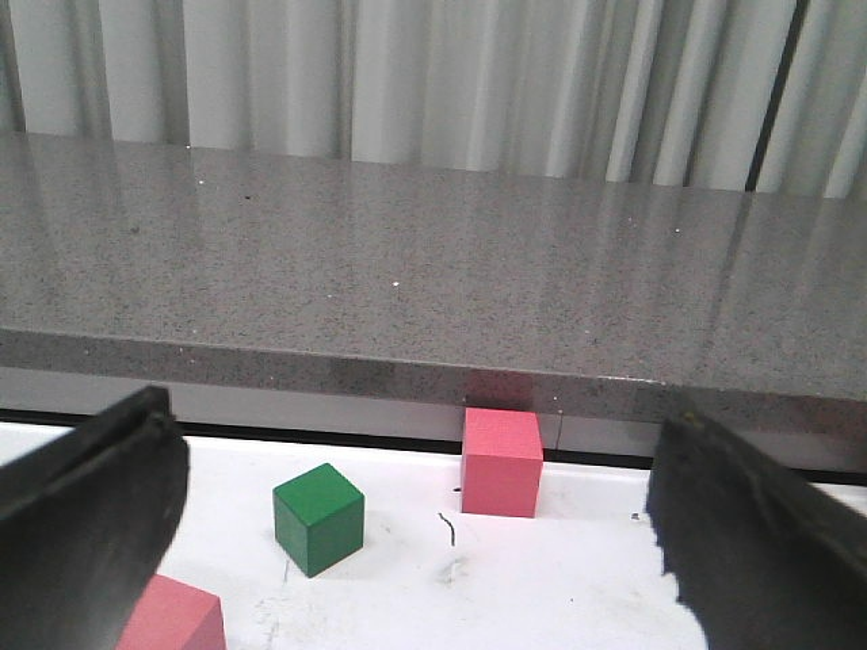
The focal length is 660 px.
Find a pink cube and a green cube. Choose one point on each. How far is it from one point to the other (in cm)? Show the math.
Pink cube: pixel (501, 463), depth ≈ 51.0 cm
Green cube: pixel (317, 507), depth ≈ 46.3 cm
Difference across the image ≈ 13.4 cm
Depth difference = 51.0 - 46.3 = 4.7 cm
Total distance = √(difference across the image² + depth difference²) = √(13.4² + 4.7²) = 14.2 cm
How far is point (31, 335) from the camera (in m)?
0.564
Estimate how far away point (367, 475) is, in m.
0.566
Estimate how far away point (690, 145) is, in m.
1.123
